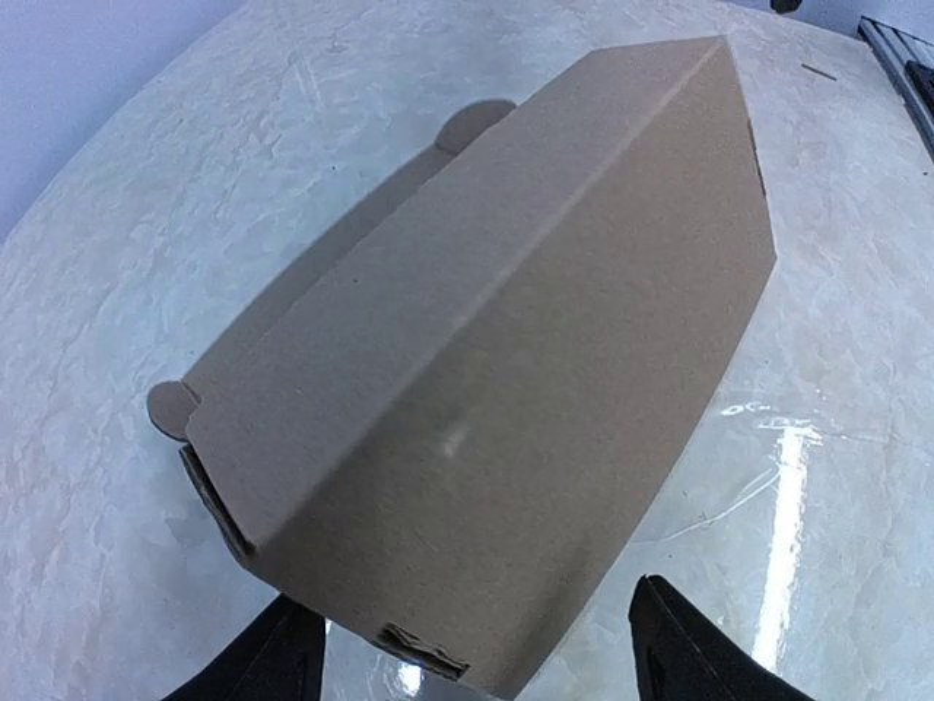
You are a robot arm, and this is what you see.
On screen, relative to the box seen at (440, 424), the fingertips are lower.
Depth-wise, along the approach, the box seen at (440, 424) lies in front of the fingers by 0.8 cm.
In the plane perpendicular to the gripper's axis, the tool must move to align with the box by 0.6 cm to the left and 4.0 cm up.
